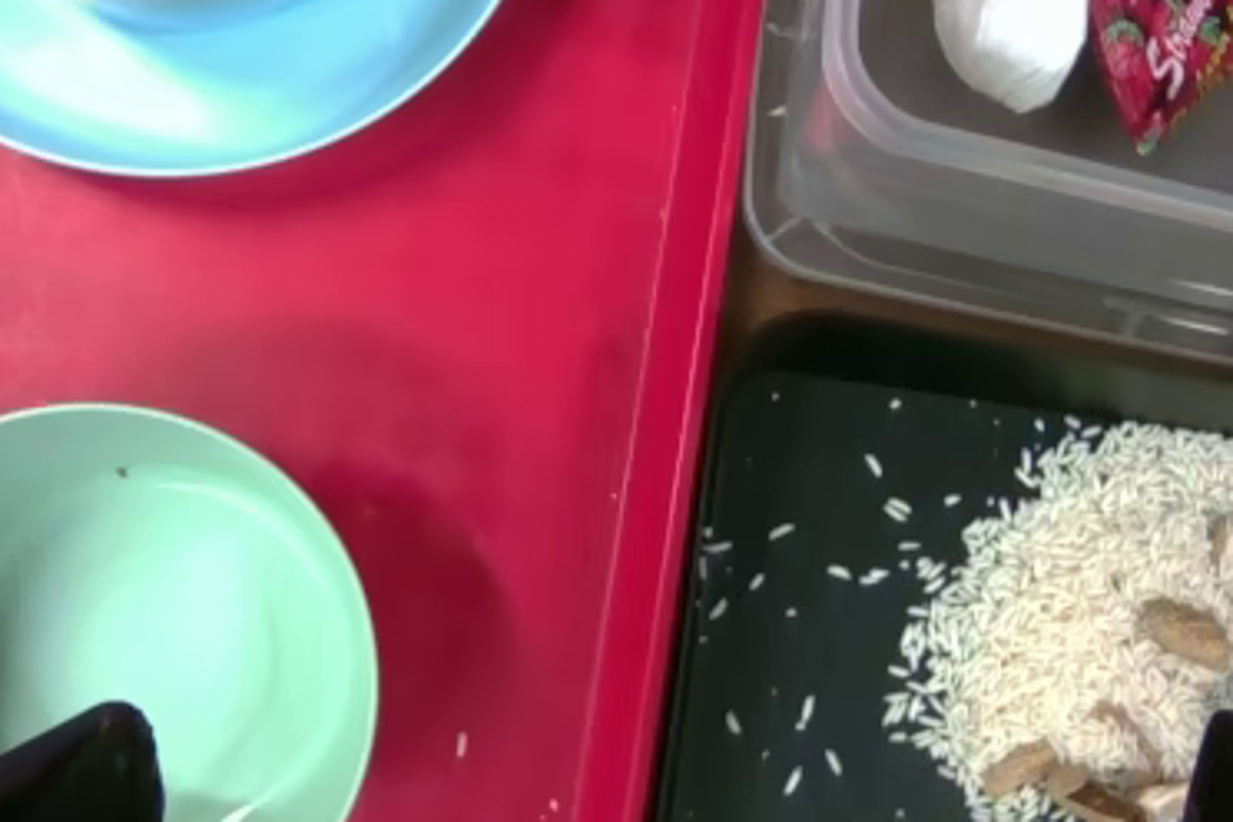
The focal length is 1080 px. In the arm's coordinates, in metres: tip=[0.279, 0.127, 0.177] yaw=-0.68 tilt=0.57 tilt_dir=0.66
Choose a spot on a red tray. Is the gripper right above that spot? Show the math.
Red tray: pixel (422, 303)
Going straight down, the gripper lands at: (571, 588)
Error right in the image ≈ -0.040 m
Error up in the image ≈ 0.073 m
Image right, in the arm's axes = (cos(yaw), sin(yaw)) = (cos(-0.68), sin(-0.68)) = (0.778, -0.629)
Image up, in the arm's axes = (-sin(yaw), cos(yaw)) = (0.629, 0.778)
Move = error right × image right + error up × image up = -0.040 × (0.778, -0.629) + 0.073 × (0.629, 0.778) = (0.015, 0.082) m
Goal = tip + move = (0.279, 0.127) + (0.015, 0.082) = (0.294, 0.209) m
Length of the move = √(0.015² + 0.082²) = 0.083 m
Lined up (within 0.02 m)? 0.083 ≥ 0.02, so no
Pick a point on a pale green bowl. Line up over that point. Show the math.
Pale green bowl: pixel (91, 561)
Going straight down, the gripper lands at: (571, 588)
Error right in the image ≈ -0.117 m
Error up in the image ≈ 0.007 m
Image right, in the arm's axes = (cos(yaw), sin(yaw)) = (cos(-0.68), sin(-0.68)) = (0.778, -0.629)
Image up, in the arm's axes = (-sin(yaw), cos(yaw)) = (0.629, 0.778)
Move = error right × image right + error up × image up = -0.117 × (0.778, -0.629) + 0.007 × (0.629, 0.778) = (-0.087, 0.079) m
Goal = tip + move = (0.279, 0.127) + (-0.087, 0.079) = (0.192, 0.206) m
Length of the move = √((-0.087)² + 0.079²) = 0.118 m
Already lined up (within 0.02 m)? 0.118 ≥ 0.02, so no
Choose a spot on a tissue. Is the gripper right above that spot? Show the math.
Tissue: pixel (1009, 1)
Going straight down, the gripper lands at: (571, 588)
Error right in the image ≈ 0.104 m
Error up in the image ≈ 0.147 m
Image right, in the arm's axes = (cos(yaw), sin(yaw)) = (cos(-0.68), sin(-0.68)) = (0.778, -0.629)
Image up, in the arm's axes = (-sin(yaw), cos(yaw)) = (0.629, 0.778)
Move = error right × image right + error up × image up = 0.104 × (0.778, -0.629) + 0.147 × (0.629, 0.778) = (0.173, 0.049) m
Goal = tip + move = (0.279, 0.127) + (0.173, 0.049) = (0.452, 0.176) m
Length of the move = √(0.173² + 0.049²) = 0.180 m
Lined up (within 0.02 m)? 0.180 ≥ 0.02, so no
